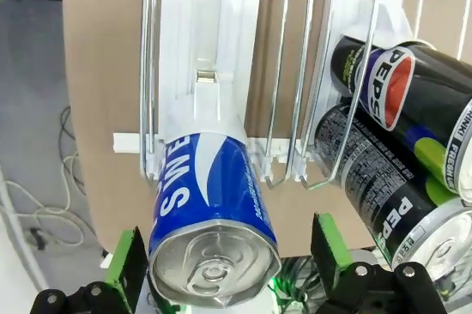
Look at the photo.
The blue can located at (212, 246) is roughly 4.6 cm across.
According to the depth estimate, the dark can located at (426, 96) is 11.8 cm from the camera.
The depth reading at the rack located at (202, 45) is 20.6 cm.
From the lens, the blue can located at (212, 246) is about 11.0 cm away.
